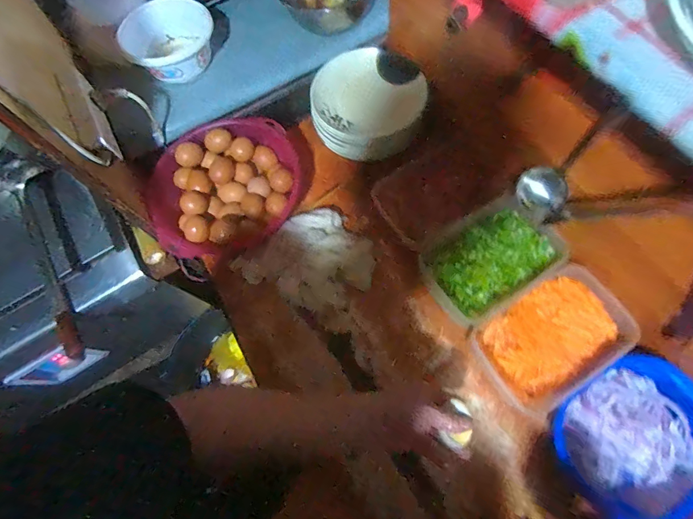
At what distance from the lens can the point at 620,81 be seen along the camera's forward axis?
276mm

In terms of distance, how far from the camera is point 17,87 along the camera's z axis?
0.711m

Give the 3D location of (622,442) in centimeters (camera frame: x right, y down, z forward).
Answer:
(40.2, 26.5, 55.4)

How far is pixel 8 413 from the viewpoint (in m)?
0.787

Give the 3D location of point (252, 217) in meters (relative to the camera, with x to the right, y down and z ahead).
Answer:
(-0.170, -0.078, 0.671)

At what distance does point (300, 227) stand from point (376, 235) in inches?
5.60

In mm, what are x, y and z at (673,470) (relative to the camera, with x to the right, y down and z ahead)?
(468, 300, 546)

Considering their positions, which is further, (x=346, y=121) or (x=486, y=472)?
(x=346, y=121)

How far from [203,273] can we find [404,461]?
18.48 inches

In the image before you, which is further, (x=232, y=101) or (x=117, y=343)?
(x=117, y=343)

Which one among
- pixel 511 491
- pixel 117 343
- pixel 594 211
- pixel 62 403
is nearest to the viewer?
pixel 594 211

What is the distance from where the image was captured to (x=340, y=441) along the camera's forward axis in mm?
625

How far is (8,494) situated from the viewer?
0.748 metres

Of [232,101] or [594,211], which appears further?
[232,101]

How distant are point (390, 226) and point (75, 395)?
2.630ft

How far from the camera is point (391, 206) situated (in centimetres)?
70.7

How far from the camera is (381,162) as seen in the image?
71.8 centimetres

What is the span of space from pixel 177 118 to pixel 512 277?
2.170ft

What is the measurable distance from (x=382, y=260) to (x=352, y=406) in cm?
25.5

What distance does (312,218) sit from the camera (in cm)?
68.8

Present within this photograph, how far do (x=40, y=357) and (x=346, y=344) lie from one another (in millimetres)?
666

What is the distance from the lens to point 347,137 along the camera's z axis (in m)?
0.716

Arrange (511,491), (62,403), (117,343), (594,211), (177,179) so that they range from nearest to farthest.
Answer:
1. (594,211)
2. (511,491)
3. (177,179)
4. (62,403)
5. (117,343)
